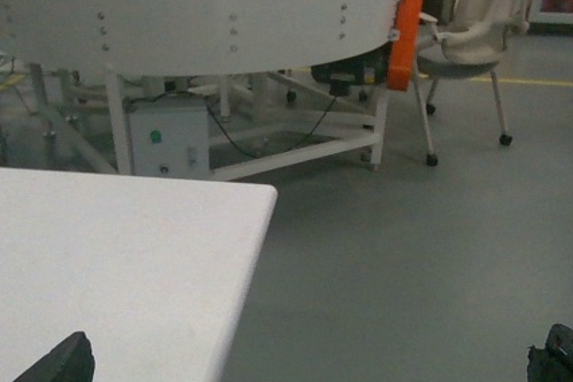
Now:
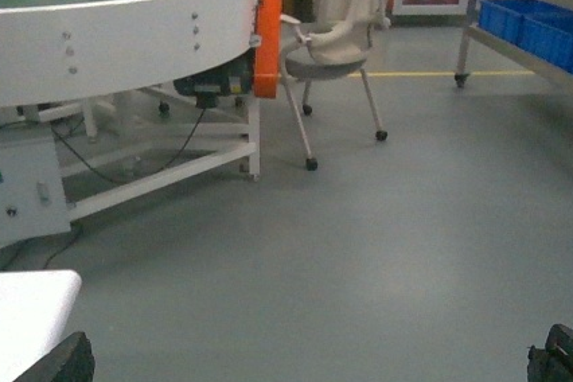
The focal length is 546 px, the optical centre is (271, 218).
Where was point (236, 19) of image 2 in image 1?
[379, 13]
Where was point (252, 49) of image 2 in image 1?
[389, 42]
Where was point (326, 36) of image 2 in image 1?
[462, 36]
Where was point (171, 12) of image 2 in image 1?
[323, 3]
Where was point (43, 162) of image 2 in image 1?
[196, 128]
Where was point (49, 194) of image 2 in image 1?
[196, 158]
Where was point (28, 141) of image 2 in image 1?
[186, 109]
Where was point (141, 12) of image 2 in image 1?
[298, 1]
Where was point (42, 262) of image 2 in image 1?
hidden
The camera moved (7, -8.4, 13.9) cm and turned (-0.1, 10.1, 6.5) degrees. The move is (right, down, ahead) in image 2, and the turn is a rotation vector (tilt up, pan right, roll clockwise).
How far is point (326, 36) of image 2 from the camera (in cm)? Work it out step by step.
In image 1: (462, 36)
Lens distortion: small
Without the rotation = (462, 36) rotated by (0.1, -10.1, -6.5) degrees = (339, 28)
Parallax in x = 339 − 326 = 13 px
Pixels from centre = 339 − 271 = 68 px
Depth = (focal length × move right − pixels from centre × move ahead) ÷ parallax = (546 × 7 − 68 × 13.9) ÷ 13 = (3822 − 945.2) ÷ 13 = 2876.8 ÷ 13 = 221.3 cm
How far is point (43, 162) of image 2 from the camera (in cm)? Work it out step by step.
In image 1: (196, 128)
Lens distortion: small
Without the rotation = (196, 128) rotated by (0.1, -10.1, -6.5) degrees = (84, 138)
Parallax in x = 84 − 43 = 41 px
Pixels from centre = 84 − 271 = -187 px
Depth = (focal length × move right − pixels from centre × move ahead) ÷ parallax = (546 × 7 − (-187) × 13.9) ÷ 41 = (3822 − (-2599.3)) ÷ 41 = 6421.3 ÷ 41 = 156.6 cm
